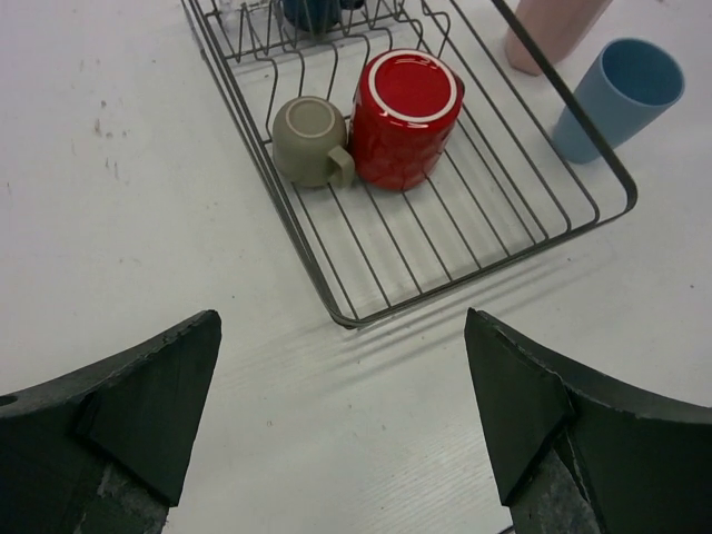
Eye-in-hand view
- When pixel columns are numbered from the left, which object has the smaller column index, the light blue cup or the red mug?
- The red mug
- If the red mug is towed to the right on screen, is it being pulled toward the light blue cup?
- Yes
